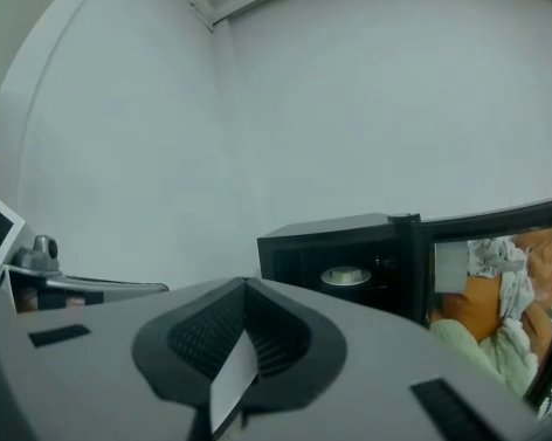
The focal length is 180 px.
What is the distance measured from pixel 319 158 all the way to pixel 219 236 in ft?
2.039

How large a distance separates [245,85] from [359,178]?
0.865m

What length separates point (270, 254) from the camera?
456 millimetres

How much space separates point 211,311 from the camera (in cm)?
7.7

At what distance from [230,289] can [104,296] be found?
9.4 cm

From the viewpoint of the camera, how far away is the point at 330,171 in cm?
82.4

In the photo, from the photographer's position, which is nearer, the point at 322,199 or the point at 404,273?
the point at 404,273

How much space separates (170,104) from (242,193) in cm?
57.4

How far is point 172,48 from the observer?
0.564 metres

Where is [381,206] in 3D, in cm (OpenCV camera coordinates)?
(49.1, -5.4, 77.5)

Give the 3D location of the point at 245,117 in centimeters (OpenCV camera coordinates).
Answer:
(-17.1, -60.2, 91.5)

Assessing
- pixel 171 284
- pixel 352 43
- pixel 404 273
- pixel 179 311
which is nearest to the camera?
pixel 179 311

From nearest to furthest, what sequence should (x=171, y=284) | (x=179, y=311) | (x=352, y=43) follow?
(x=179, y=311) < (x=171, y=284) < (x=352, y=43)

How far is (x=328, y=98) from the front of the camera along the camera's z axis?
2.565ft

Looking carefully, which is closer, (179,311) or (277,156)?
(179,311)

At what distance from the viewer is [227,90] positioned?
2.960 ft

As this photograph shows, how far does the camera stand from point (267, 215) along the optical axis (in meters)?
0.930

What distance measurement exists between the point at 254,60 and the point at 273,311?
1324 millimetres

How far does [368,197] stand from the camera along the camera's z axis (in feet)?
2.581

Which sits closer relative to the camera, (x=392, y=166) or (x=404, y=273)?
(x=404, y=273)

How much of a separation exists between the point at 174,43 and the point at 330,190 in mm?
1158

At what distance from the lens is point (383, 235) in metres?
0.372

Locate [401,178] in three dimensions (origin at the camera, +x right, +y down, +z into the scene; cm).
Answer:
(58.9, -17.6, 73.5)
